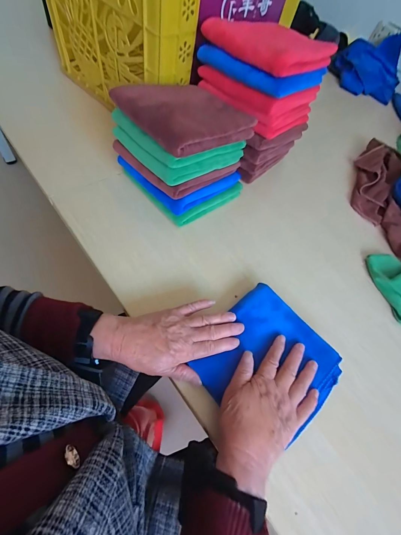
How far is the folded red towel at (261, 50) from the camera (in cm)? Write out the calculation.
Edges: (202, 23), (325, 65)
Physical size ≈ 22.5 cm
Size in the image = √((325 − 202)² + (65 − 23)²) = 130 px
Focal length ≈ 260 px
Distance from the camera = focal length × physical size ÷ size in the image = 260 × 22.5 ÷ 130 = 45.0 cm
